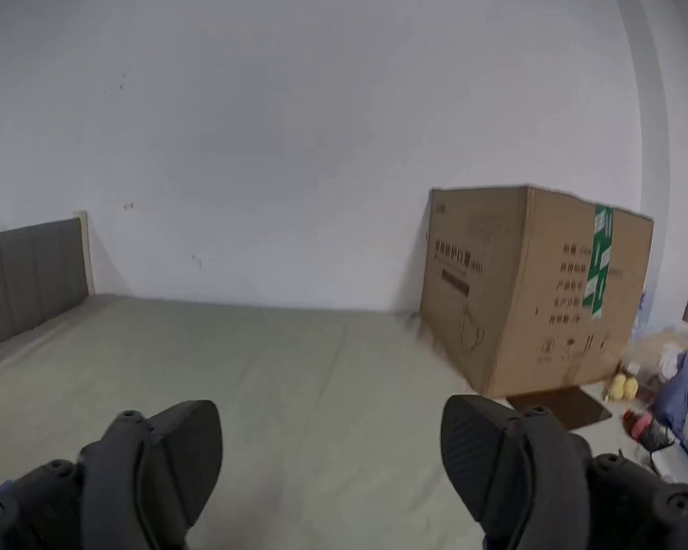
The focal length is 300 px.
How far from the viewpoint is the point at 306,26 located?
0.90 metres

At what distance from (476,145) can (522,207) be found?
0.65 m

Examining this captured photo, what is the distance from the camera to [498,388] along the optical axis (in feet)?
2.09

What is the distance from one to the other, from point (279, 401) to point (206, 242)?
76.3 centimetres

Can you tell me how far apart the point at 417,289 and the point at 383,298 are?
0.488 feet

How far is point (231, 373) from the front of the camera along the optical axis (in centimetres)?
68.6

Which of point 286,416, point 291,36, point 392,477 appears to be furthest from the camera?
point 291,36

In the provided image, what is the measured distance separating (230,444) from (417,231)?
964 millimetres

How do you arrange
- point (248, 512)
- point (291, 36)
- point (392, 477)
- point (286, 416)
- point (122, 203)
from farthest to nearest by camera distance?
1. point (122, 203)
2. point (291, 36)
3. point (286, 416)
4. point (392, 477)
5. point (248, 512)

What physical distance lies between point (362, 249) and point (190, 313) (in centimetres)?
70.3

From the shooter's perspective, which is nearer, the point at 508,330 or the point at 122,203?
the point at 508,330

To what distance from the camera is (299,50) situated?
0.93m

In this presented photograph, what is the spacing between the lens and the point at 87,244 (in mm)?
1044

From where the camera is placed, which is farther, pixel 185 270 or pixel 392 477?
pixel 185 270

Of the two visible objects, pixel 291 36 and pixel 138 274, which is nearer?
pixel 291 36

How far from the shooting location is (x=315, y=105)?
99.5 centimetres

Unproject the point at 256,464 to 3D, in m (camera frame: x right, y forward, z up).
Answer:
(-0.145, 0.430, -0.323)

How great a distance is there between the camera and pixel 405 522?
0.34 m

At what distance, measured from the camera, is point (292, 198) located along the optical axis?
1.08 m

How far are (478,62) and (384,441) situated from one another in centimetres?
135.3

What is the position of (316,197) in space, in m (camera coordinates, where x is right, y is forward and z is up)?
(-0.100, 1.088, 0.289)

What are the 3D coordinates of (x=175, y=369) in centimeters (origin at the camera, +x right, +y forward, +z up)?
(-42.4, 65.9, -24.4)

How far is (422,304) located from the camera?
46.67 inches
